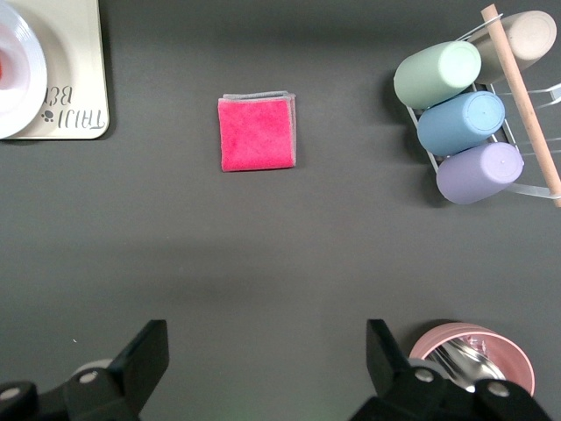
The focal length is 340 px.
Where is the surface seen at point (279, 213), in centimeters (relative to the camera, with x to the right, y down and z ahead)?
(-0.7, 0.3, 58.3)

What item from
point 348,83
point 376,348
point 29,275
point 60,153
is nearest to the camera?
point 376,348

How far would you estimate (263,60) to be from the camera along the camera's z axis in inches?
21.23

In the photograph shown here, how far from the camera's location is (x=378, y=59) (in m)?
0.534

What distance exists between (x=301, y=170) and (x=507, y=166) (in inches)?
11.42

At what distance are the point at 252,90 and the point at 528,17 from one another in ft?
1.203

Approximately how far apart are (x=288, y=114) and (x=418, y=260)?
0.333 meters

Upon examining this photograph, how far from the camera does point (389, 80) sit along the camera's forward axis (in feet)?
1.767

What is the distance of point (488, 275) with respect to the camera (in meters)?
0.591

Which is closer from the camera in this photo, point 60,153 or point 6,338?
point 60,153

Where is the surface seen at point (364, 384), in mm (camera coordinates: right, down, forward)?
(153, 325, 634)

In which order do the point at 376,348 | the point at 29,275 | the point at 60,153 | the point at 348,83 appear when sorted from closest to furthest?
1. the point at 376,348
2. the point at 348,83
3. the point at 60,153
4. the point at 29,275

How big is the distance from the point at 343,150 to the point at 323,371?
0.407m

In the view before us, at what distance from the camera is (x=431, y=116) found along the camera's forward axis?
0.463 metres

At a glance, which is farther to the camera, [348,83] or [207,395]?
[207,395]

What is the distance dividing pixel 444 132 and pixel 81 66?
0.568 metres

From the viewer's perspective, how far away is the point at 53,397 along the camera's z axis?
0.105 m

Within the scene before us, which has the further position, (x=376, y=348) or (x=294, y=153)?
(x=294, y=153)

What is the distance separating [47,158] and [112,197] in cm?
12.8

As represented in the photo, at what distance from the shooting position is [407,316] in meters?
0.607

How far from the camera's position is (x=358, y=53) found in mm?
533

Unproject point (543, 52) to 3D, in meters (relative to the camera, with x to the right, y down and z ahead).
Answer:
(0.301, -0.185, 0.389)

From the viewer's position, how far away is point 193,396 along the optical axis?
65.0cm
